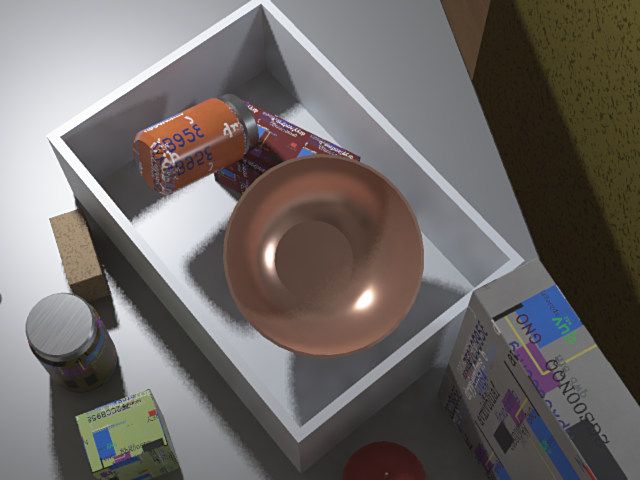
1. Length of the jar near [195, 143]? Give it in cm. Leave out the unit.
11.8
2. Estimate how far from the lens the box near [128, 439] is. Give it in cm. Leave out the unit.
92.7
3. What's the grasp width for the jar near [195, 143]? Give it in cm. Leave out the unit.
6.3
4. Distance of the jar near [195, 143] from the lens? Give it in cm. Leave out the unit.
98.2
